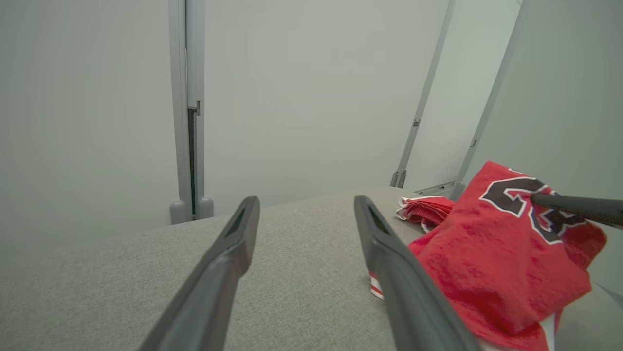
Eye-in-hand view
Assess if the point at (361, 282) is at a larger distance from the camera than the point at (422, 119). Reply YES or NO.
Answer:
NO
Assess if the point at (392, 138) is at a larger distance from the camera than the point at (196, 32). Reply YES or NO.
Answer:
YES
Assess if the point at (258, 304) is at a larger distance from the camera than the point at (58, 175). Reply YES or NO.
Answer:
NO
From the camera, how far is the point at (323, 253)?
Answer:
roughly 315mm
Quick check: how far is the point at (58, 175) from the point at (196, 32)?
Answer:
roughly 419mm
